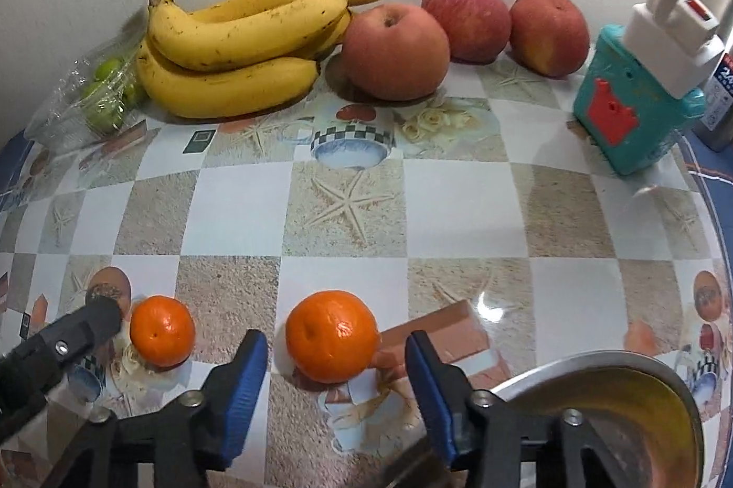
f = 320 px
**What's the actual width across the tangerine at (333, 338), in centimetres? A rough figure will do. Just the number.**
4

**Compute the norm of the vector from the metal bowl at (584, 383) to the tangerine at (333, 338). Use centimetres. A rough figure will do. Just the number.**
12

